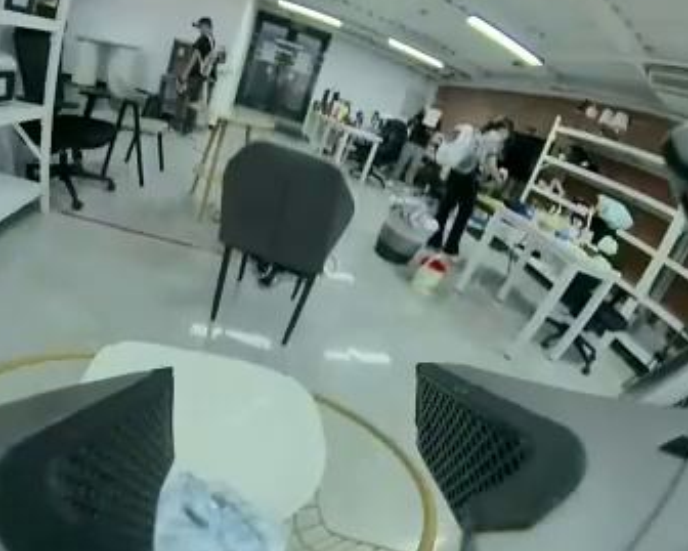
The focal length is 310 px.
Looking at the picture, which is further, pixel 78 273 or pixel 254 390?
pixel 78 273

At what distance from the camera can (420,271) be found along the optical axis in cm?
225.3

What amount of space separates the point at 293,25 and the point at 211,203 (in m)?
4.644

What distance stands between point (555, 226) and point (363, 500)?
1.917 metres

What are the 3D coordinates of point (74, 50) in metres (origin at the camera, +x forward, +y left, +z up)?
(2.732, 3.891, 3.184)

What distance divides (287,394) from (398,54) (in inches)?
244.35

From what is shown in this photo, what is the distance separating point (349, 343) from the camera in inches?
59.89

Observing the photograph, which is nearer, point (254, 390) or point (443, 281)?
point (254, 390)

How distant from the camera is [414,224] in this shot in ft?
7.368

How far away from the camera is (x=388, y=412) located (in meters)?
1.252

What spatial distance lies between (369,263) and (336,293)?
2.061 ft

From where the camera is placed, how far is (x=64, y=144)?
4.032ft

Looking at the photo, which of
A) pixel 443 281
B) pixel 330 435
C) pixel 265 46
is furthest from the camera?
pixel 265 46

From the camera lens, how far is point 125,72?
10.845 feet

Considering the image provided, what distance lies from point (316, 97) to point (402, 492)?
588.6 cm

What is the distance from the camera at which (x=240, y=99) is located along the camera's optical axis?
16.648 ft

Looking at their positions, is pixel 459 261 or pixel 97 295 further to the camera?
pixel 459 261

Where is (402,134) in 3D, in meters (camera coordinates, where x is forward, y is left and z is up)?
(4.907, -1.041, 2.379)

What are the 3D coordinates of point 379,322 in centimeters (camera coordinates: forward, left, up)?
(177.9, -20.4, -26.9)

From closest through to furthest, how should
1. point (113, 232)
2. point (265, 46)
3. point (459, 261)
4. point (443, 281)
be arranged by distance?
point (113, 232), point (443, 281), point (459, 261), point (265, 46)

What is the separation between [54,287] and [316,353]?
1.173 meters

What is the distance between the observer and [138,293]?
1188 mm

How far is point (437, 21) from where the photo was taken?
12.622ft
